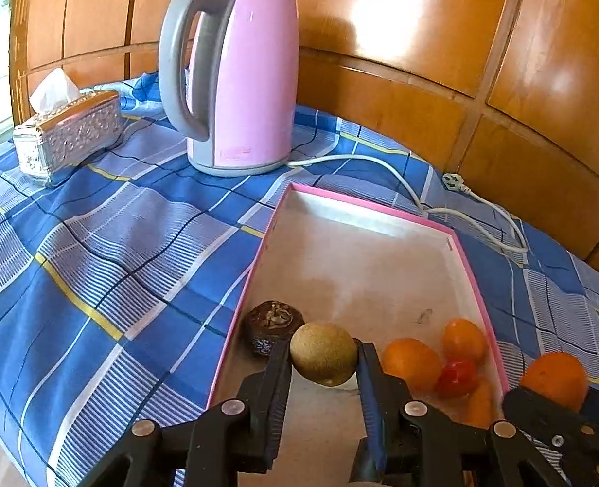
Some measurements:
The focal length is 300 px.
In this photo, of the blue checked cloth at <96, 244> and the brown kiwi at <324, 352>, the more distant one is the blue checked cloth.
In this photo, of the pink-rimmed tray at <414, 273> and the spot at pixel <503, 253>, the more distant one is the spot at pixel <503, 253>.
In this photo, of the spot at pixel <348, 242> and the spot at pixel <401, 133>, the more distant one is the spot at pixel <401, 133>.
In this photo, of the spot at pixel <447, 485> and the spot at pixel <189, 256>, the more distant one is the spot at pixel <189, 256>.
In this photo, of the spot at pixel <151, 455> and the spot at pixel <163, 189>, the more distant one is the spot at pixel <163, 189>.
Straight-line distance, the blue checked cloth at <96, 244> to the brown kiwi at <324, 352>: 24.4 centimeters.
